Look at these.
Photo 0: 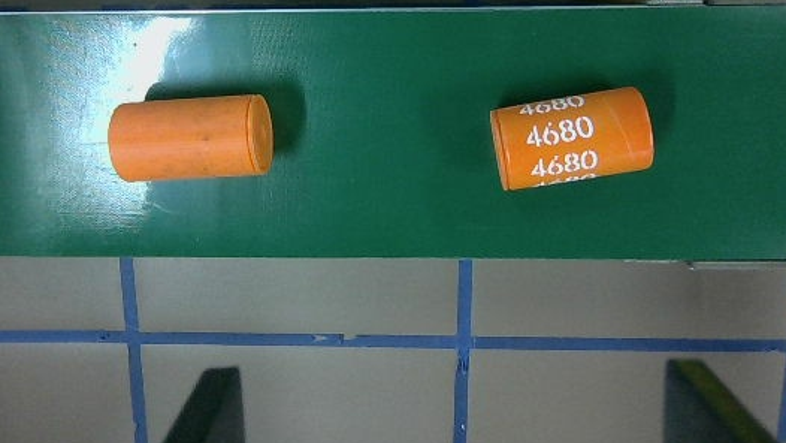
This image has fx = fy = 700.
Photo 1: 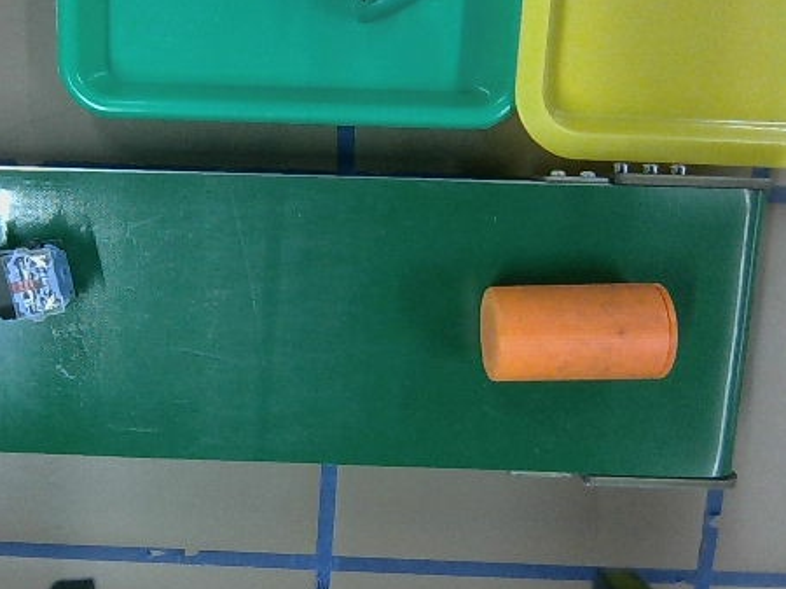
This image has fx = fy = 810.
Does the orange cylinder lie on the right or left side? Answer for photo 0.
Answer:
right
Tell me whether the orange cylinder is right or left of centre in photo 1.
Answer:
right
